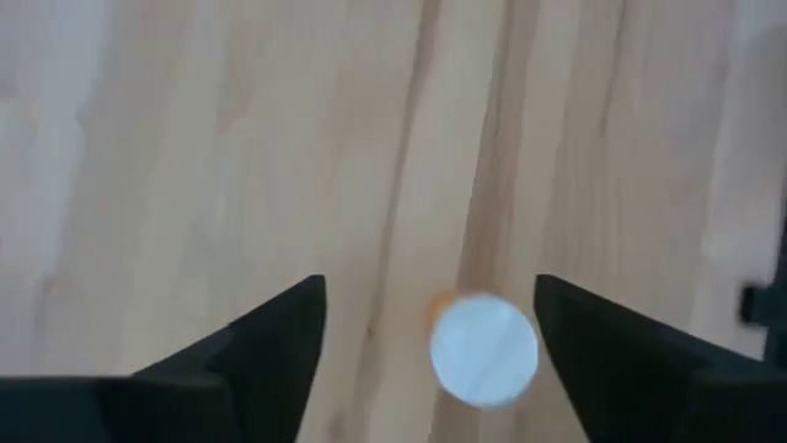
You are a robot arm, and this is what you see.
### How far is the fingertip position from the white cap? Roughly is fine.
75 millimeters in a straight line.

